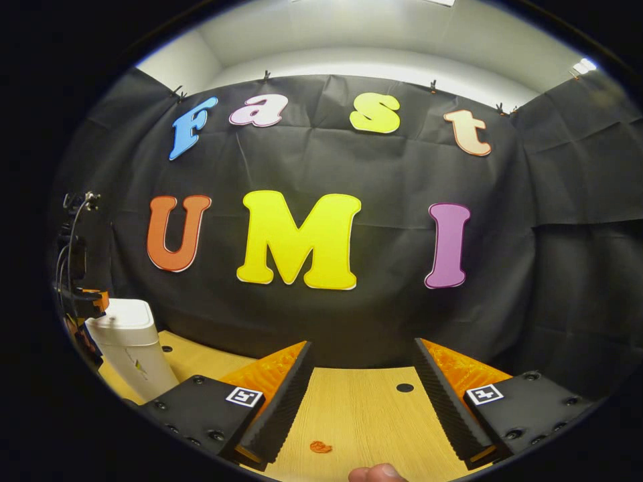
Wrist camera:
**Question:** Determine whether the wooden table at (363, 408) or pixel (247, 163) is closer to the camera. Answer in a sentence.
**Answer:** Of pixel (247, 163) and the wooden table at (363, 408), the one nearer the lens is the wooden table at (363, 408).

